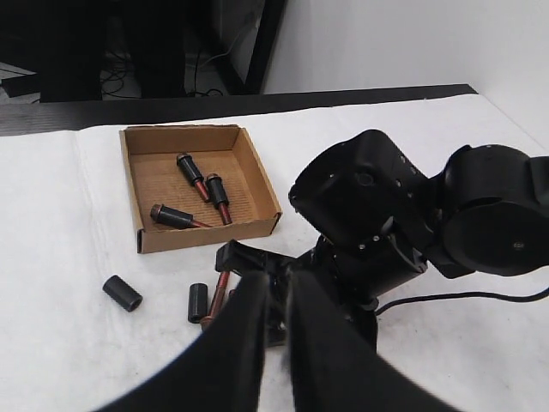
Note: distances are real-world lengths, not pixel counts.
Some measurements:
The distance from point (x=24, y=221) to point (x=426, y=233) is 37.9 cm.
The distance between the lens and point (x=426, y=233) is 27.0 cm.
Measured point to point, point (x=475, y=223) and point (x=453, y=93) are 68.6 cm apart.
